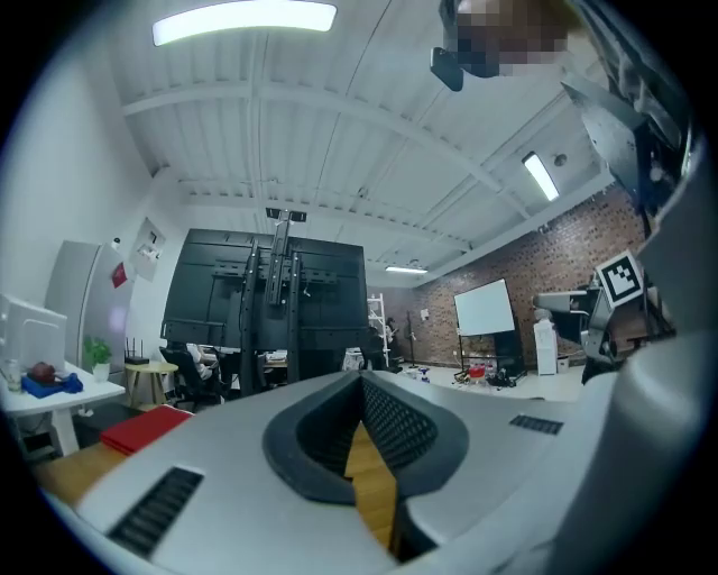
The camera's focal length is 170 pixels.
Determine whether the point at [269, 208] is positioned farther from the camera than the point at [462, 224]. Return a boolean.
Answer:
false
Which is at less depth: the point at [275, 169] or the point at [366, 337]?
Answer:
In this photo, of the point at [275, 169] and the point at [366, 337], the one closer to the camera is the point at [366, 337].
Is the camera closer to the point at [284, 298] than to the point at [286, 175]? Return a boolean.
Answer:
true
